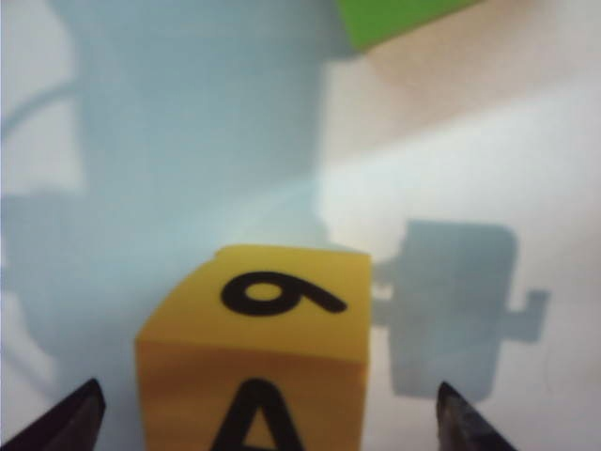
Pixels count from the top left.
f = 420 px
(1) After mirroring the image left-to-right, which would appear higher, the yellow block at 254,349 or the green block at 394,19? Answer in JSON.
Solution: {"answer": "the green block"}
(2) Were the wrist camera rolled upside down about its lens axis, would the green block at 394,19 show up to the left or right of the yellow block at 254,349? Answer in JSON.
Solution: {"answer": "left"}
(3) If the picture were flipped upside down, would the yellow block at 254,349 be above the green block at 394,19? Answer in JSON.
Solution: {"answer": "yes"}
(4) Which is nearer the left edge of the frame, the yellow block at 254,349 or the green block at 394,19? Answer in JSON.
Solution: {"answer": "the yellow block"}
